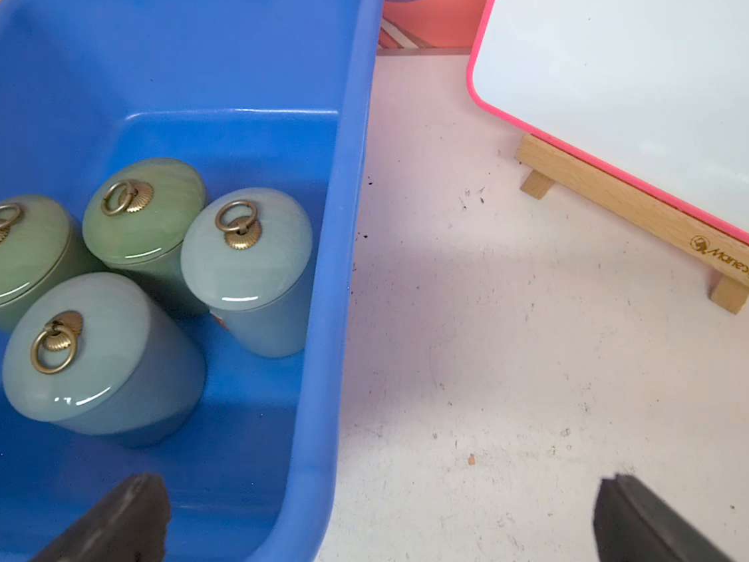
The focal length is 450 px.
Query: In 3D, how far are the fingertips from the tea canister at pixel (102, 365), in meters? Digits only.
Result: 0.210
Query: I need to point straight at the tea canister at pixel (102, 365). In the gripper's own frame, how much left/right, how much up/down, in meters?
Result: left by 0.155, down by 0.071
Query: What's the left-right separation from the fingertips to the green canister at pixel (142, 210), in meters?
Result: left by 0.160
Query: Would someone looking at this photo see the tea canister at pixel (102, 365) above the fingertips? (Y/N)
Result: Y.
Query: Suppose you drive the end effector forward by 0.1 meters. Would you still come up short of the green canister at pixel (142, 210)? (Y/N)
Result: Y.
